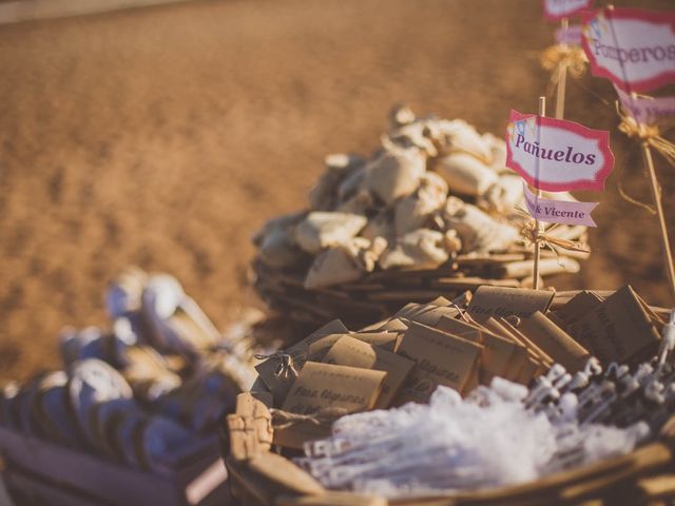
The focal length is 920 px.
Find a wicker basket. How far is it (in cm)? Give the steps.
Location: (399, 286)
Edges: (266, 302), (585, 257)
Size in pixels = √((585 - 266)² + (302 - 257)²) = 322 px
Physical size ≈ 35.6 cm
Distance = focal length × physical size / size in pixels = 920 × 35.6 / 322 = 101.7 cm
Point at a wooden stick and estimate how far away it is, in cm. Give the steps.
Location: (536, 221)
Edges: (536, 289), (542, 97)
Size in pixels = √((542 - 536)² + (289 - 97)²) = 192 px
Physical size ≈ 17.8 cm
Distance = focal length × physical size / size in pixels = 920 × 17.8 / 192 = 85.3 cm
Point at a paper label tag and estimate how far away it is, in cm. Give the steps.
Location: (558, 153)
Edges: (506, 138), (613, 168)
Size in pixels = √((613 - 506)² + (168 - 138)²) = 111 px
Physical size ≈ 10.2 cm
Distance = focal length × physical size / size in pixels = 920 × 10.2 / 111 = 84.5 cm
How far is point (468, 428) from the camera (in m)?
0.695
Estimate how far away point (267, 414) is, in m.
0.775
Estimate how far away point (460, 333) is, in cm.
79.6
